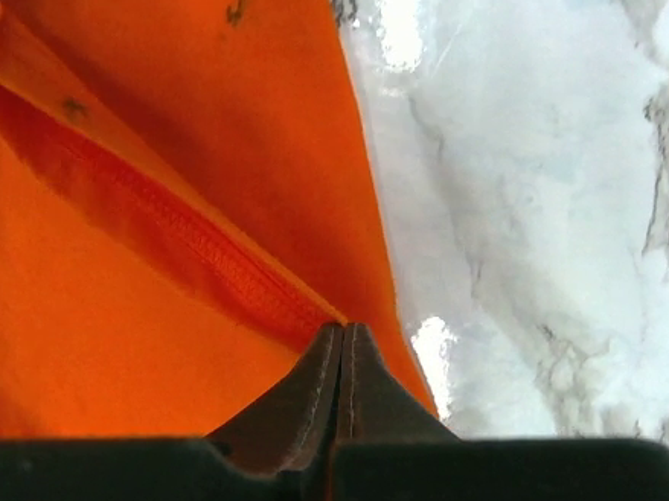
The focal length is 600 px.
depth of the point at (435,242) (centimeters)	19
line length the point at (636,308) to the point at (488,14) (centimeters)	11
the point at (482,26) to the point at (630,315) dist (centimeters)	11
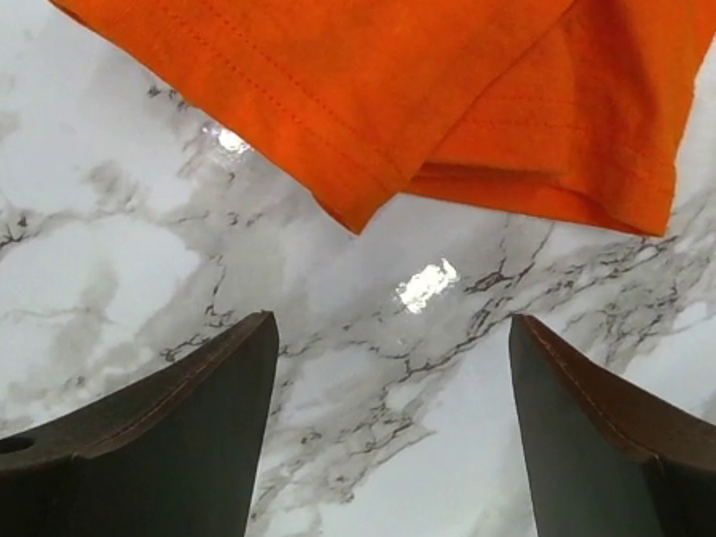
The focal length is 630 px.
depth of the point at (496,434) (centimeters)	23
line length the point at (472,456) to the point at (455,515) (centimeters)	3
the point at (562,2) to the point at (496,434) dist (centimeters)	15
